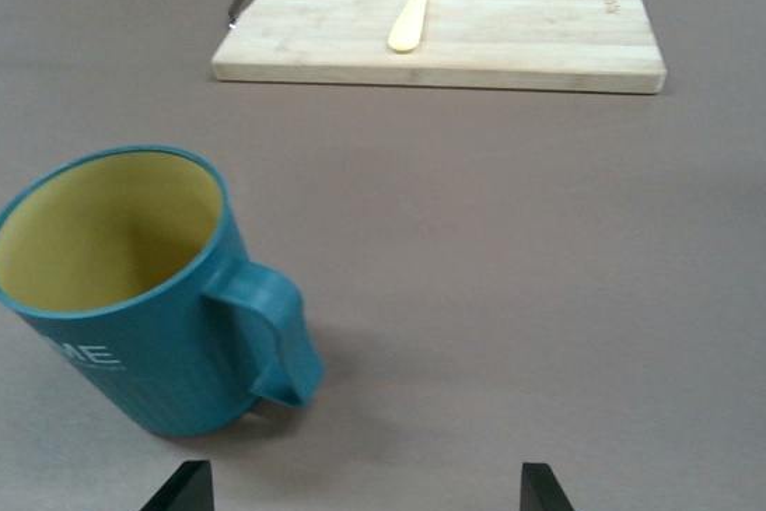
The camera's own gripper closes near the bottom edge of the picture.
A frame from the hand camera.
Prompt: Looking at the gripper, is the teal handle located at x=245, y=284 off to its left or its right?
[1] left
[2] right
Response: 1

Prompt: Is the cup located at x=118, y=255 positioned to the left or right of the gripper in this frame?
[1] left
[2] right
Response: 1

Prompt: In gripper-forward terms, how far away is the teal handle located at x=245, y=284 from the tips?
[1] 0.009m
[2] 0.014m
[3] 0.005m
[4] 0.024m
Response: 4

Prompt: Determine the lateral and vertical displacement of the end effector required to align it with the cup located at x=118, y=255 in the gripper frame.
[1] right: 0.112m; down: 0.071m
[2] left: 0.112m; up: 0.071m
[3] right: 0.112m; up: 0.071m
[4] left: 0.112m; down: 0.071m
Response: 2

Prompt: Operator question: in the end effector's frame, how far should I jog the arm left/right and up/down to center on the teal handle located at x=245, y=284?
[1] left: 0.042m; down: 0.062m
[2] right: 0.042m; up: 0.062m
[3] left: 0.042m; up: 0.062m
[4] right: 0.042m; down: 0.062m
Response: 3

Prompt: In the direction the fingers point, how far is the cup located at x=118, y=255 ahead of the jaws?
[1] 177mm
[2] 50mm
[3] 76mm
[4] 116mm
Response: 3

